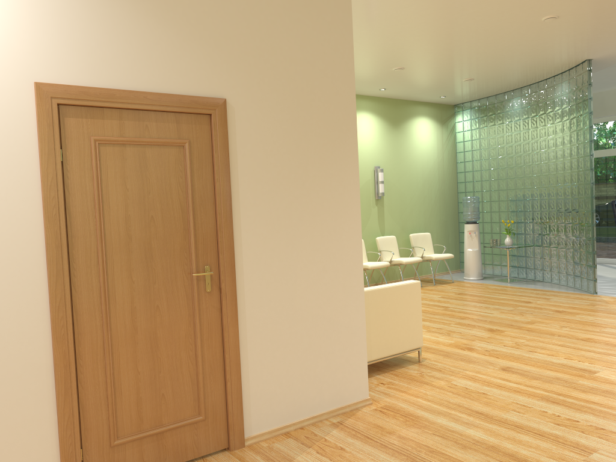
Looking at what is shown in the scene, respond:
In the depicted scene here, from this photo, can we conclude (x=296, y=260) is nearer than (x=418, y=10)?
Yes

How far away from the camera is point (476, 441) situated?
3202 millimetres

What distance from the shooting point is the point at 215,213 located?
3.17 metres

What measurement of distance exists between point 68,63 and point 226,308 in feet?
5.17

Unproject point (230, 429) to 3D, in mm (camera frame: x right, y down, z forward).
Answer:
(-466, 1195, 3217)

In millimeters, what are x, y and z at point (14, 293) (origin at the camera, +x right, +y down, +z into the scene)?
(-1408, 301, 2556)

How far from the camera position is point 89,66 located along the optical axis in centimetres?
275

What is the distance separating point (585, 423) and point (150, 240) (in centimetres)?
290

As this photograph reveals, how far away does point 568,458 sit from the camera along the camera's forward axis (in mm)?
2943

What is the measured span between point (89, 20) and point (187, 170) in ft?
2.98

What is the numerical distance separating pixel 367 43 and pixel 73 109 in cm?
435

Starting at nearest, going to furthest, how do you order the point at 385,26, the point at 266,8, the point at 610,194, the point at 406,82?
the point at 266,8, the point at 385,26, the point at 406,82, the point at 610,194

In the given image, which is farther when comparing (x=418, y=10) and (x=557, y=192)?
(x=557, y=192)

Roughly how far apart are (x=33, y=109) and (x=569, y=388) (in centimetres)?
400

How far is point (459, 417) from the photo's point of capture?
11.7 feet

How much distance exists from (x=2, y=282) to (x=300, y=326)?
1761 mm

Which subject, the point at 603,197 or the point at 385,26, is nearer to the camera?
the point at 385,26

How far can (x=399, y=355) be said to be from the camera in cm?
468

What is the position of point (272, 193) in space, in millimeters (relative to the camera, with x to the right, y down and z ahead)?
(-228, -239, 3392)

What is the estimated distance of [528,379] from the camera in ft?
13.9

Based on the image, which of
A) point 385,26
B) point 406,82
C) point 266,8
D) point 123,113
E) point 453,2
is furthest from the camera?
point 406,82

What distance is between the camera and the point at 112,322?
2833 millimetres

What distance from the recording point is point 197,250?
3.11 meters
